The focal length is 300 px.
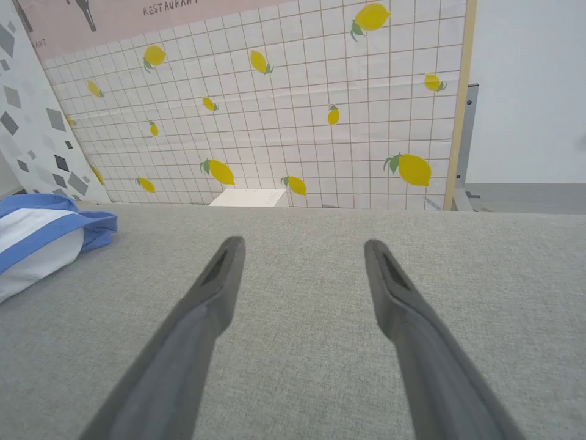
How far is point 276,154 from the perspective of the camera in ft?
2.934

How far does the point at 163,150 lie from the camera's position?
101.7cm

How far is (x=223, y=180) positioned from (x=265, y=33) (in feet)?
1.507

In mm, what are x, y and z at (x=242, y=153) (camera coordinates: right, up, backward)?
(-156, 205, -926)

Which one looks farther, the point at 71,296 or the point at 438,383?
the point at 71,296

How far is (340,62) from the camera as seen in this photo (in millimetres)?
710

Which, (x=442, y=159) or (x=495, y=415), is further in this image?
(x=442, y=159)

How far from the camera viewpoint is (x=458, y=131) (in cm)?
71.0

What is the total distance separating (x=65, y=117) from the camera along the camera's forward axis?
3.514 ft

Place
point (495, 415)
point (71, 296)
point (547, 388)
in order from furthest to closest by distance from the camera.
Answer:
point (71, 296) → point (547, 388) → point (495, 415)

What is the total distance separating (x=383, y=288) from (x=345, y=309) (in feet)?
0.464

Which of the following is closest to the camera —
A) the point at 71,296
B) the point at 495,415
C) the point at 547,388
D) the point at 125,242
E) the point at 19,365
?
the point at 495,415

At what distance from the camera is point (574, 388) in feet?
0.496

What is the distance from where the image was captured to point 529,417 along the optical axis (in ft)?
0.472

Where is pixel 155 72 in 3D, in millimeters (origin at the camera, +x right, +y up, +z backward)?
(-397, 428, -863)

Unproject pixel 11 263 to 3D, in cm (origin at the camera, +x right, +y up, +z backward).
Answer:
(-25.9, -4.0, -26.8)

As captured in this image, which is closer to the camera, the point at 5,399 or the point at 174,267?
the point at 5,399

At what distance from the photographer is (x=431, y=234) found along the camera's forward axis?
29.3 cm

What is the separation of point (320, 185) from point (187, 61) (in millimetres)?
507

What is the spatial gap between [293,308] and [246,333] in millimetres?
38

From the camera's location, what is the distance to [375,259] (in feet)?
0.316

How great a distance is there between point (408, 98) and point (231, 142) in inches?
19.96

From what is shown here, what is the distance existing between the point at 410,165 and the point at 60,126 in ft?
4.073
